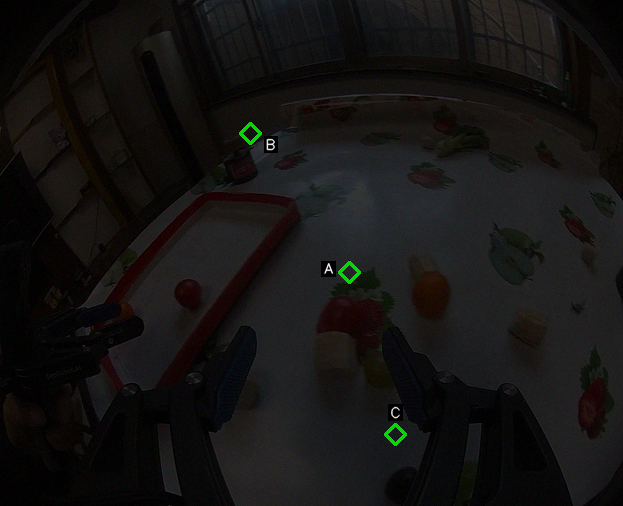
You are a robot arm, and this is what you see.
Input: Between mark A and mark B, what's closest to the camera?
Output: mark A
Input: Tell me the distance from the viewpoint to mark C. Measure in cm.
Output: 13.0 cm
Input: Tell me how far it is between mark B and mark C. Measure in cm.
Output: 203.7 cm
